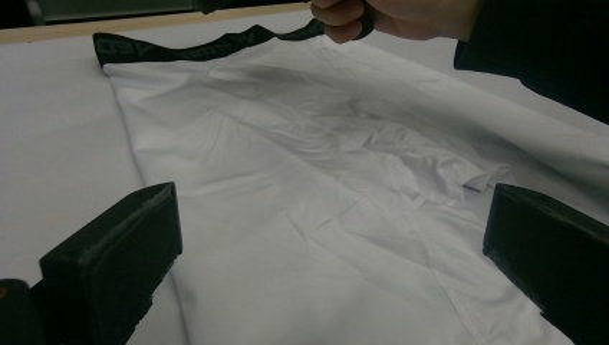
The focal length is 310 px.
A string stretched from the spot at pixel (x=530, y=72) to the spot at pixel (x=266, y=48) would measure 26.9 cm.
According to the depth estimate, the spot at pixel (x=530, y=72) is 25.1 cm from the camera.
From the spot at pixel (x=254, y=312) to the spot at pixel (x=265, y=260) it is 2.9 cm.
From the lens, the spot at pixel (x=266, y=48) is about 37.4 cm away.
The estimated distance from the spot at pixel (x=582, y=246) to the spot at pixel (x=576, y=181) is 30.3 cm.
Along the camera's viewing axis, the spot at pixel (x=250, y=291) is 15.9 cm out.
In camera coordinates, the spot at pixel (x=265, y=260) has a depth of 17.3 cm.
